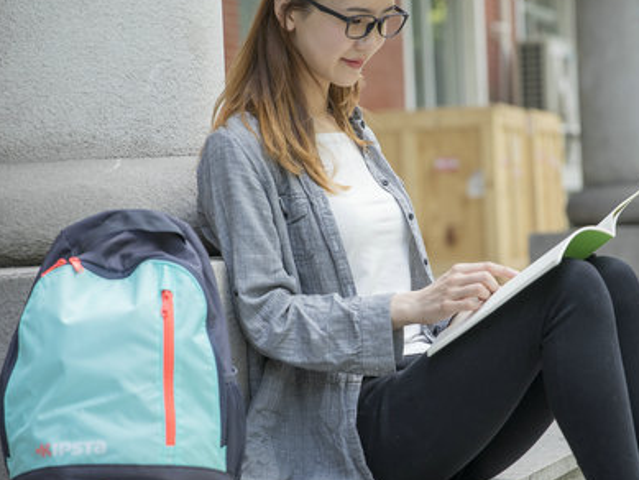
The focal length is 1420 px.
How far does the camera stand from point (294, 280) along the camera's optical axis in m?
2.86

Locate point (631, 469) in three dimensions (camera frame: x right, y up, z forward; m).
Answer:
(0.59, -0.43, 2.71)

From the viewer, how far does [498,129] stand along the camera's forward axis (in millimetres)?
10550

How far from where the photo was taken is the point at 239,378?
2964 mm

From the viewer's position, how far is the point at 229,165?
2871 millimetres

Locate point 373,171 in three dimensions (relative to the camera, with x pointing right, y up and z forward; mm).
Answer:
(122, 154, 3216)

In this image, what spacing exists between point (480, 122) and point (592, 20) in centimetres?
248

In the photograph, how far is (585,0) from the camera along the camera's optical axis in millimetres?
8058

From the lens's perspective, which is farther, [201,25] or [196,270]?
[201,25]

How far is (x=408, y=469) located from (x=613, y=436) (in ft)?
1.47

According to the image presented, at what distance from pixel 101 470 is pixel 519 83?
14.7m

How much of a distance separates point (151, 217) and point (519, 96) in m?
14.3

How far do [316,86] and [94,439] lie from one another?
106cm

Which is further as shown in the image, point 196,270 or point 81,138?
point 81,138

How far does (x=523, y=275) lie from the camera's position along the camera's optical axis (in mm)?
2699

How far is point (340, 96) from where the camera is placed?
327cm

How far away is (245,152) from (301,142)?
0.19 m

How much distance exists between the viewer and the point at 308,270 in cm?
296

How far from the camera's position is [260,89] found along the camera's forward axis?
10.1 feet

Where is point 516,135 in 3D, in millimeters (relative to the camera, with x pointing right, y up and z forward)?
(1544, 818, 11188)
